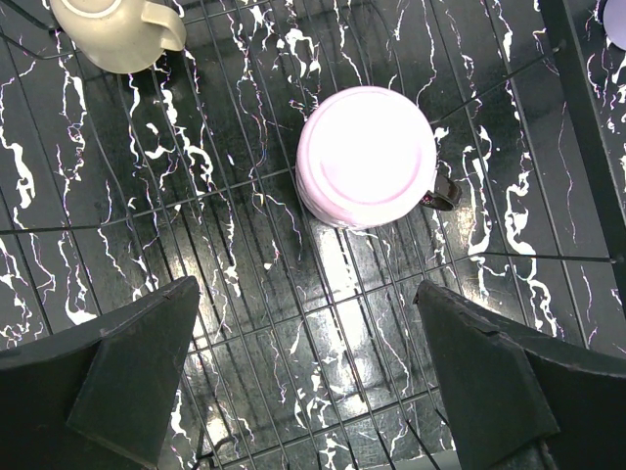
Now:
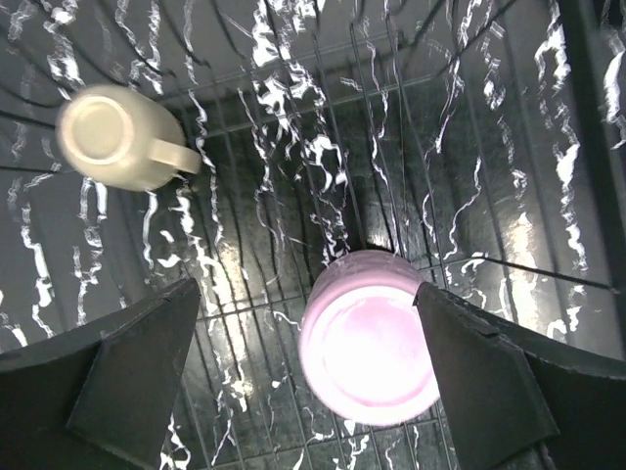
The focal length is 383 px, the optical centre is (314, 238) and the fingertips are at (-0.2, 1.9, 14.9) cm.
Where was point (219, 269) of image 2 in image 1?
[205, 157]
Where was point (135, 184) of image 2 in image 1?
[123, 59]
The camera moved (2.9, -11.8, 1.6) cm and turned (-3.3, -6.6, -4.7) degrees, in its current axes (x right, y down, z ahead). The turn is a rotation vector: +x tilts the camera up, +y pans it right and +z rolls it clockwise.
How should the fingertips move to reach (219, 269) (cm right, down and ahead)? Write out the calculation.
In image 1: (205, 157)
Lens distortion: small
With the camera's turn undone = (205, 157) rotated by (3.3, 6.6, 4.7) degrees = (258, 129)
Shift in y = 129 - 269 = -140 px
Pixels from centre = 129 - 238 = -109 px
Depth = (focal length * move down - pixels from centre * move ahead) / shift = (383 * (-11.8) - (-109) * 1.6) / (-140) = (-4519.4 - (-174.4)) / (-140) = -4345 / (-140) = 31.0 cm
Right of the camera = (x - centre x) * depth / focal length = (219 - 314) * 31.0 / 383 = -7.7 cm
Down from the camera = (y - centre y) * depth / focal length = (269 - 238) * 31.0 / 383 = 2.5 cm
Offset = (right, down, depth) - fingertips = (-7.7, 2.5, 31.0) - (-0.2, 1.9, 14.9) = (-7.5, 0.6, 16.1) cm
If I closed now, would that point be between the fingertips? no
